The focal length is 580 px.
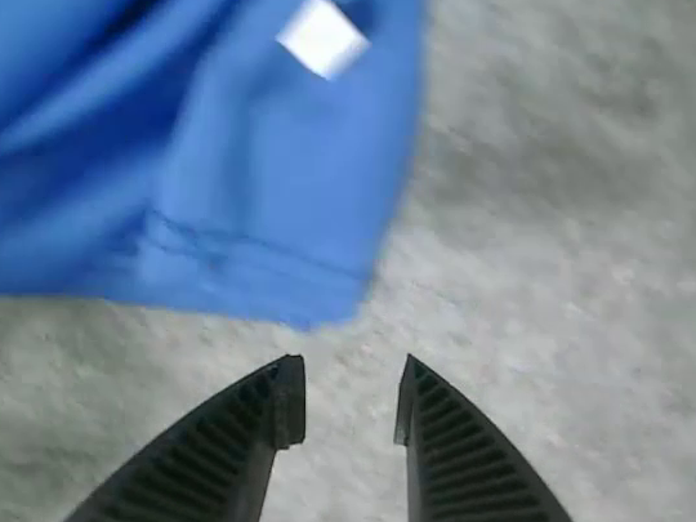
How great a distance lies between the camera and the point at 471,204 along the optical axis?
0.173m

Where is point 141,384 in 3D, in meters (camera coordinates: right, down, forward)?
(-0.072, 0.043, 0.200)

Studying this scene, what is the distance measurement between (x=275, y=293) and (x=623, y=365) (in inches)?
4.64

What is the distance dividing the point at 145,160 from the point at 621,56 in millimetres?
132

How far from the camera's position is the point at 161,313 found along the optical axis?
0.622 feet

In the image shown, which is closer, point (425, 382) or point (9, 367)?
point (425, 382)

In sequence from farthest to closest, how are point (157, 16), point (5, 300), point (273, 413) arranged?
point (5, 300)
point (157, 16)
point (273, 413)

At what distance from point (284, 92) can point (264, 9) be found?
0.020 metres

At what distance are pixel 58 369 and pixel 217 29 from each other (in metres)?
0.126

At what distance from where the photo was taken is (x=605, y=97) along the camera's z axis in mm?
161

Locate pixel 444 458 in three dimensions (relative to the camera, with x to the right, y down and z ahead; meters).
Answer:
(0.016, 0.033, 0.097)

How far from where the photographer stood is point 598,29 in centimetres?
15.5

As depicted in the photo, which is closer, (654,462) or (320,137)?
(320,137)

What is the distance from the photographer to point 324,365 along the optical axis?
0.196 m

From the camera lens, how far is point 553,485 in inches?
8.43

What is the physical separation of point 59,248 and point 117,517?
0.110 m

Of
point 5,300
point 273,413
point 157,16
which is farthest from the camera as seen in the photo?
point 5,300

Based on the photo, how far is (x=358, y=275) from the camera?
181mm

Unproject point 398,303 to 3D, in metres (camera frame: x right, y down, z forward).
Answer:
(0.016, 0.014, 0.187)

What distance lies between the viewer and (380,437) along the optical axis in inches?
8.15

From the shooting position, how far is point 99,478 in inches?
8.38

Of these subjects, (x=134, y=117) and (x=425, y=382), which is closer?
(x=425, y=382)

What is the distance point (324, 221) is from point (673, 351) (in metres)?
0.123
